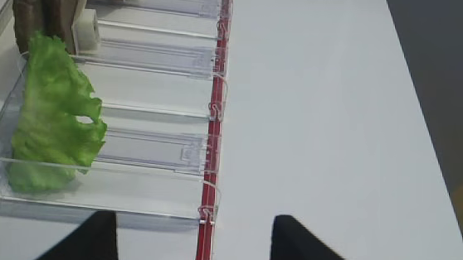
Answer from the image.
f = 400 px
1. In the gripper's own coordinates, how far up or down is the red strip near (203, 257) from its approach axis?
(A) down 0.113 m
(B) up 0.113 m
(A) down 0.113 m
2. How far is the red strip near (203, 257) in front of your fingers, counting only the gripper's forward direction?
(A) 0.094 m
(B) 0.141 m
(B) 0.141 m
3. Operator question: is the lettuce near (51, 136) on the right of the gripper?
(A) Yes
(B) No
(B) No
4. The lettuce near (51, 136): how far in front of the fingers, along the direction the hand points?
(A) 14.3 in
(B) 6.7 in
(B) 6.7 in
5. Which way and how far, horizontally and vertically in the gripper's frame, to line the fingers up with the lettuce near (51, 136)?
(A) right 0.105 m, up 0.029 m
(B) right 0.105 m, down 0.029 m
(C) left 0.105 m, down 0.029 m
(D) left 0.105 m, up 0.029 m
(C) left 0.105 m, down 0.029 m
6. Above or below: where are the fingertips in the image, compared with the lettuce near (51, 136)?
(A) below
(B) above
(A) below
